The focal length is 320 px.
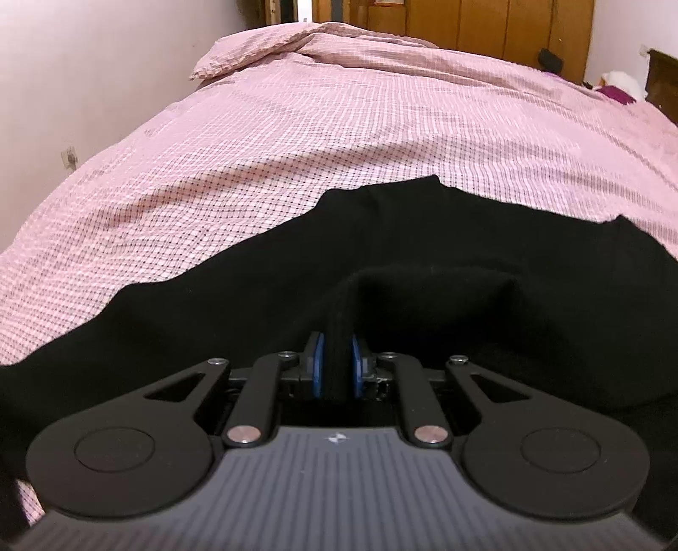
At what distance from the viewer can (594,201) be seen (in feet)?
1.010

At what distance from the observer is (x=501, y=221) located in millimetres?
266

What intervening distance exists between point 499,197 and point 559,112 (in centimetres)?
56.0

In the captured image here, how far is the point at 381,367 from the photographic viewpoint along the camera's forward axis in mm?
103

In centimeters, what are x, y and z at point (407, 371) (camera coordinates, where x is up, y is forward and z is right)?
(-3.1, 9.1, 2.1)

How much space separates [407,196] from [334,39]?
749 mm

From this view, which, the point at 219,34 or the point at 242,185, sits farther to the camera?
the point at 219,34

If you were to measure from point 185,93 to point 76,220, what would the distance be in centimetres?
201.0

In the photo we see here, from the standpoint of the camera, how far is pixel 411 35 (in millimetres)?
2023

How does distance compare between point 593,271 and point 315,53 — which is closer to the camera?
point 593,271

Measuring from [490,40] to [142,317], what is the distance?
2.881m

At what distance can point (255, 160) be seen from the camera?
30.1 cm

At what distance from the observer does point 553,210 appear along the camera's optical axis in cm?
29.3

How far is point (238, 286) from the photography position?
204 mm

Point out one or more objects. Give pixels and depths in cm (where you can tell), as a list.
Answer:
- black garment (423, 271)
- white wall (85, 85)
- pillow (263, 46): 73.1 cm
- pink checked bedspread (339, 126): 39.9 cm

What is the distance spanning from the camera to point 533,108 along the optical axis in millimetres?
559

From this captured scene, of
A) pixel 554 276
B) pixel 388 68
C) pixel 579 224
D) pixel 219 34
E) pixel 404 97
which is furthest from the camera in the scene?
pixel 219 34

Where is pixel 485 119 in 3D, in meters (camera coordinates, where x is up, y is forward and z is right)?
(0.252, 0.453, 0.248)
